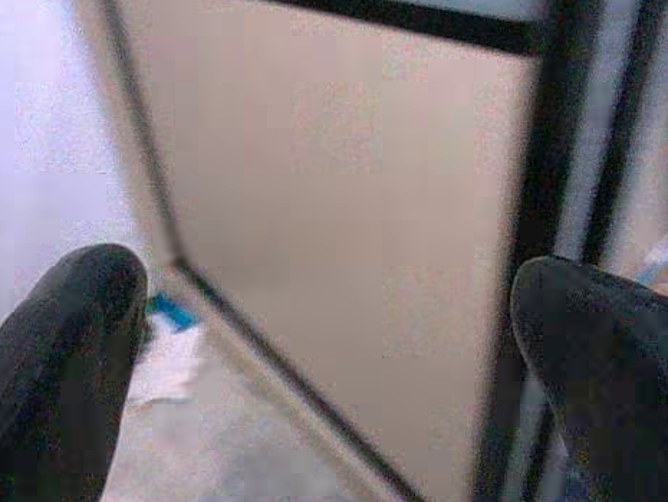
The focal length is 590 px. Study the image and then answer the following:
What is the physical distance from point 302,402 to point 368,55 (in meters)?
0.610

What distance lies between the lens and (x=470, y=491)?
2.138ft

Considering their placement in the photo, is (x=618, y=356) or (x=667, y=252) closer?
(x=618, y=356)

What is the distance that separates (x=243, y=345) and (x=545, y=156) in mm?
746

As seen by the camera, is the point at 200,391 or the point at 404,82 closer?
the point at 404,82

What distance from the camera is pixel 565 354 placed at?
0.088 m

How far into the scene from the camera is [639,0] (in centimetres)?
32.6

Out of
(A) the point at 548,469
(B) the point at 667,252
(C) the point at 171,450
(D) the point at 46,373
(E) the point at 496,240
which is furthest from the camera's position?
(C) the point at 171,450

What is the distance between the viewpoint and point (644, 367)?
6.9 cm

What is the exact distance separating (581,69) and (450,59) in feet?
0.307

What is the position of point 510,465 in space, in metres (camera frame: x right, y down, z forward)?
(0.169, 0.206, 0.577)

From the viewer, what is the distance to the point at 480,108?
41.0cm

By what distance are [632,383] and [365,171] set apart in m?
0.479

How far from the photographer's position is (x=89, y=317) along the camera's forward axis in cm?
7.3

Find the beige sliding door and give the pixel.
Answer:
[361,213]

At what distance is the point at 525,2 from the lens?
0.354m

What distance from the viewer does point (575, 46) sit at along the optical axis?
34.3 centimetres

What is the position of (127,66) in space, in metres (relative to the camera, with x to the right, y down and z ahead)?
(-0.338, -0.300, 0.931)
